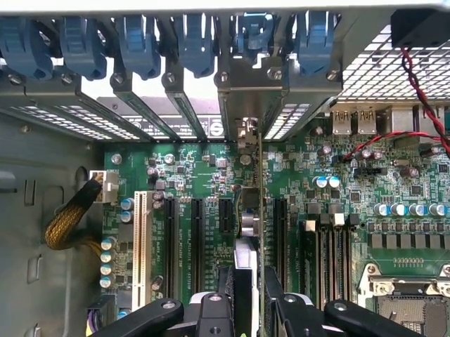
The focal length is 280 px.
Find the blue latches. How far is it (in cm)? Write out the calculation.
Location: (140, 49)
Edge pixels: (121, 50), (155, 44)
Span in pixels = √((155 - 121)² + (50 - 44)²) = 35 px
True span ≈ 1.2 cm
Depth = focal length · true span / span in pixels = 280 · 1.2 / 35 = 9.6 cm
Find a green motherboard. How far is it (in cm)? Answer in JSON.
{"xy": [204, 175], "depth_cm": 21.4}
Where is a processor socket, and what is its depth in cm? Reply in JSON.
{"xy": [408, 295], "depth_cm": 20.0}
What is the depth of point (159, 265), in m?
0.209
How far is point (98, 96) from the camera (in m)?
0.117
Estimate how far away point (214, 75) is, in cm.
10.5
